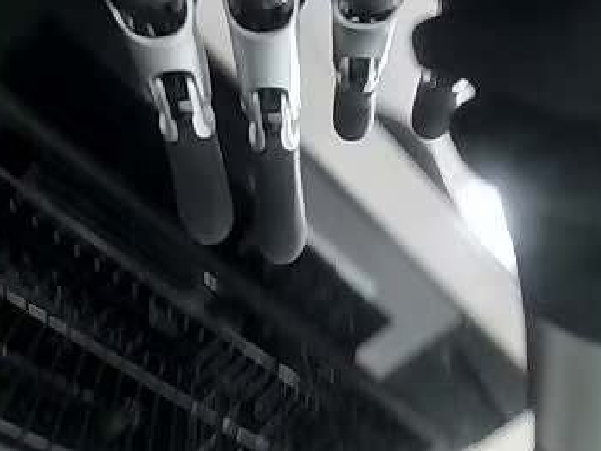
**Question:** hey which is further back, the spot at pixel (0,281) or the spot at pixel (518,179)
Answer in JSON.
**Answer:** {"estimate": "spot at pixel (0,281)"}

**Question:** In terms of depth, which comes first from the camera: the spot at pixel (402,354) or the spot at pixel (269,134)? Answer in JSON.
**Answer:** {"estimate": "spot at pixel (269,134)"}

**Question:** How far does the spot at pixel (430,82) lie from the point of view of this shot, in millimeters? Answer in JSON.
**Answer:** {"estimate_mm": 147}

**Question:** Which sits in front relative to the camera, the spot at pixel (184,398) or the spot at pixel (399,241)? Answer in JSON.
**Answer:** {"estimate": "spot at pixel (399,241)"}

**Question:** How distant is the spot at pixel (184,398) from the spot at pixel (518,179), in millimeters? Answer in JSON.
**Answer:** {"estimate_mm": 481}

